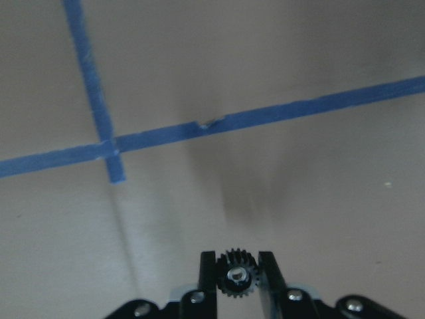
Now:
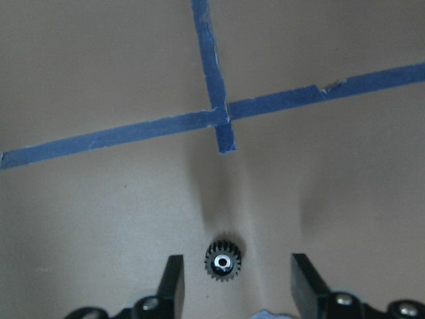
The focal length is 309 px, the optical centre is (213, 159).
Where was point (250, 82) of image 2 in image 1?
[135, 118]
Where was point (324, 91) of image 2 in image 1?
[204, 127]
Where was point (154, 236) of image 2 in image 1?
[51, 262]
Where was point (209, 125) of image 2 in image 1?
[98, 157]
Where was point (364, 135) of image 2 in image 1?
[241, 165]
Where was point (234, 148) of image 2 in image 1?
[124, 179]
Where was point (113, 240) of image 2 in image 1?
[10, 268]
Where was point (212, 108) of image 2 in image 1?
[101, 142]
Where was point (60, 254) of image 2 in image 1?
out of view
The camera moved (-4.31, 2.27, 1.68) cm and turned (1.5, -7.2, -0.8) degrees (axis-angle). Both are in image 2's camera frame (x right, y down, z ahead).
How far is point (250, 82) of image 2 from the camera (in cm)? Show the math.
Match in image 1: (135, 118)
Lens distortion: small
Without the rotation = (135, 118) rotated by (-1.5, 7.2, 0.8) degrees = (176, 126)
Parallax in x = 176 - 250 = -74 px
Pixels from centre = 176 - 213 = -37 px
Depth = (focal length × move right - pixels from centre × move ahead) / parallax = (309 × (-4.31) - (-37) × 1.68) / (-74) = (-1331.79 - (-62.16)) / (-74) = -1269.63 / (-74) = 17.2 cm
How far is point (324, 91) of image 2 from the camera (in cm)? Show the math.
Match in image 1: (204, 127)
Lens distortion: small
Without the rotation = (204, 127) rotated by (-1.5, 7.2, 0.8) degrees = (243, 135)
Parallax in x = 243 - 324 = -81 px
Pixels from centre = 243 - 213 = 30 px
Depth = (focal length × move right - pixels from centre × move ahead) / parallax = (309 × (-4.31) - 30 × 1.68) / (-81) = (-1331.79 - 50.4) / (-81) = -1382.19 / (-81) = 17.1 cm
